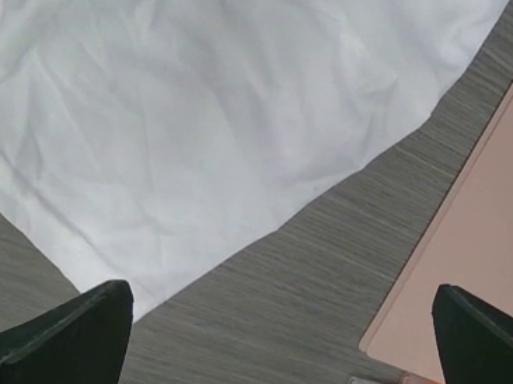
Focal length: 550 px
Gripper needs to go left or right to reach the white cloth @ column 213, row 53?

left

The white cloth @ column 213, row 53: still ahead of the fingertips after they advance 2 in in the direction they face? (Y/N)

Y

